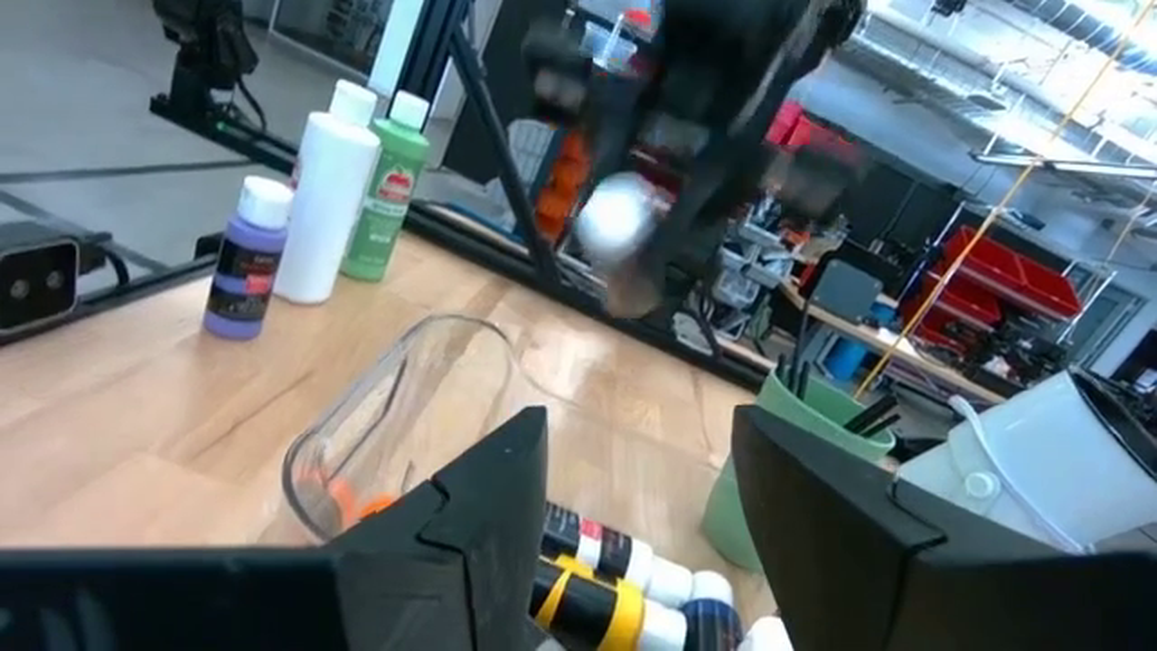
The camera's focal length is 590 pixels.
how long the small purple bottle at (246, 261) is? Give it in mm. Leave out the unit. 101
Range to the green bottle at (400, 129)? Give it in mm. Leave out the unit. 479
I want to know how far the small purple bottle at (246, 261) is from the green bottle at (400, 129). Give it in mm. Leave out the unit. 187
